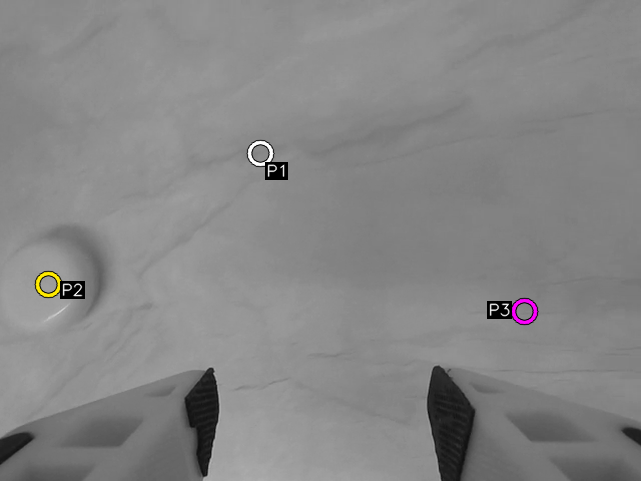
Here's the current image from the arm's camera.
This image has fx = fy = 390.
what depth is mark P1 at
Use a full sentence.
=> Relative to the camera, mark P1 sits at a depth of 0.216 m.
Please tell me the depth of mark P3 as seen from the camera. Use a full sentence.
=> In this image, the depth of mark P3 is roughly 0.189 m.
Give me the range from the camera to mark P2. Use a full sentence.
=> Seen from the camera, mark P2 lies at a depth of 0.204 m.
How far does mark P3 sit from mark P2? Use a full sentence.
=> The actual distance between mark P2 and mark P3 is close to 0.241 m.
